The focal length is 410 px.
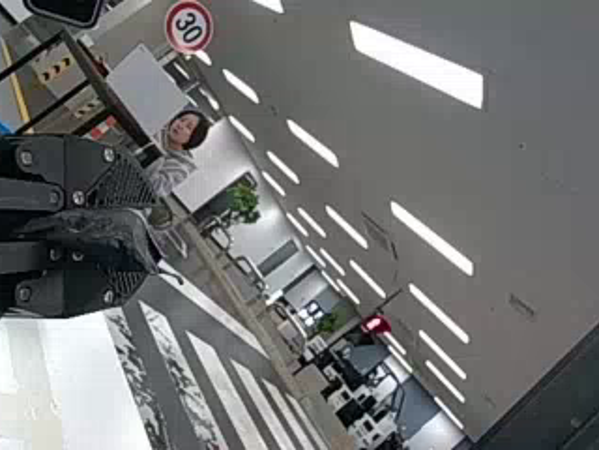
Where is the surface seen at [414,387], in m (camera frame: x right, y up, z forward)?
(2.516, -3.561, 9.010)

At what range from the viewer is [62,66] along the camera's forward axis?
5443 mm

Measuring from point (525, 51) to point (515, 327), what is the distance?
3.32 meters

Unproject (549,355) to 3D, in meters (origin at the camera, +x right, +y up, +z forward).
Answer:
(2.586, -1.351, 4.285)

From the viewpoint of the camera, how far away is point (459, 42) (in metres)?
2.52

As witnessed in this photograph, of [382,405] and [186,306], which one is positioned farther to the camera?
[382,405]

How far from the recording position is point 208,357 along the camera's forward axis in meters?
3.86

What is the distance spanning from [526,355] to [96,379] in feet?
17.38

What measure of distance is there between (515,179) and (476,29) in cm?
109.9

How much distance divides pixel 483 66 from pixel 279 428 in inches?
152.99

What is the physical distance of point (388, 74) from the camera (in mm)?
3372

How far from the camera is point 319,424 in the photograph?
6.48 metres

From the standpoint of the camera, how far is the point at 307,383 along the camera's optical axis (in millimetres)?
6770

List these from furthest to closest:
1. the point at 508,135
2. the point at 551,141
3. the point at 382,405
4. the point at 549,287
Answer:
the point at 382,405
the point at 549,287
the point at 508,135
the point at 551,141

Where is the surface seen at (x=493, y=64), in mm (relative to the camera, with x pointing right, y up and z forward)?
(1137, 944, 2415)

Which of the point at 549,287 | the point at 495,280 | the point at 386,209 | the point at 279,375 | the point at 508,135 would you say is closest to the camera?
the point at 508,135

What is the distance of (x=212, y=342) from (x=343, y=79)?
3067mm

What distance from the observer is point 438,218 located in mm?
4327

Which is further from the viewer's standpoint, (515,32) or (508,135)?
(508,135)

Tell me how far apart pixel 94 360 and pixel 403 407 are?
945.5 centimetres

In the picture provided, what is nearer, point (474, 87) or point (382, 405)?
point (474, 87)

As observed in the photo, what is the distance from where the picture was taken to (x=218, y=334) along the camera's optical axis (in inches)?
191.69

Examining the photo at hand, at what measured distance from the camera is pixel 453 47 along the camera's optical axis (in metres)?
2.58
